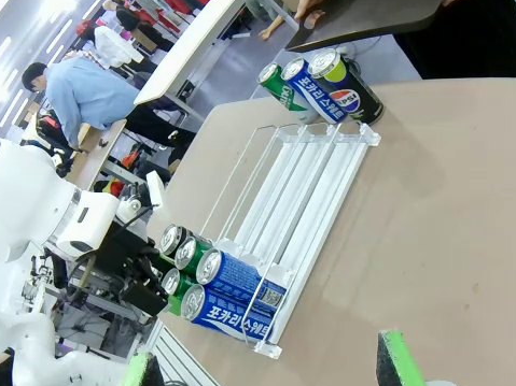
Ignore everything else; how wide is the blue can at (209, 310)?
4.6 centimetres
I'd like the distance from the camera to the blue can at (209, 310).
49.4 centimetres
